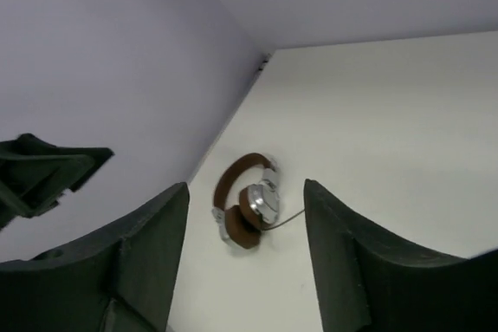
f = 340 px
[request] Measure how far the headphones @ [242, 223] is from the gripper's fingertips. I need it in m.
[reply] Looks like 0.443 meters.
